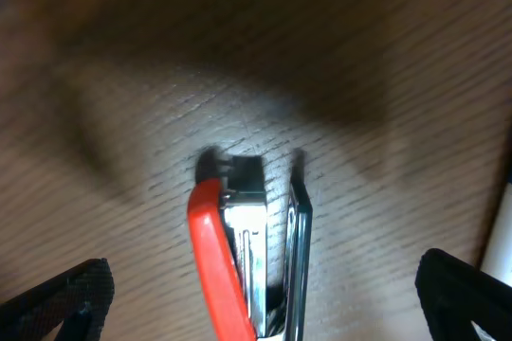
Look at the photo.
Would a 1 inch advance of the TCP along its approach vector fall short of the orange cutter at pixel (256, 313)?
No.

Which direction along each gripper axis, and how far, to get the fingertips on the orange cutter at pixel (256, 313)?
1 mm to the left, 31 mm down, 15 mm forward.

